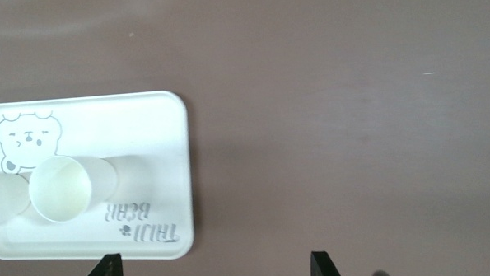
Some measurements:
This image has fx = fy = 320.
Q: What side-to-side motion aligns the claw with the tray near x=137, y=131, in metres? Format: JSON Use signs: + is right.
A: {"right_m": -0.121}
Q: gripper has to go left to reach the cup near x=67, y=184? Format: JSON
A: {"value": true}
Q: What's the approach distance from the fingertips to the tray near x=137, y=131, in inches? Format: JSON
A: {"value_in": 10.8}
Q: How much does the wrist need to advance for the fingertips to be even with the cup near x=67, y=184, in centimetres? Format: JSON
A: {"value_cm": 25.3}
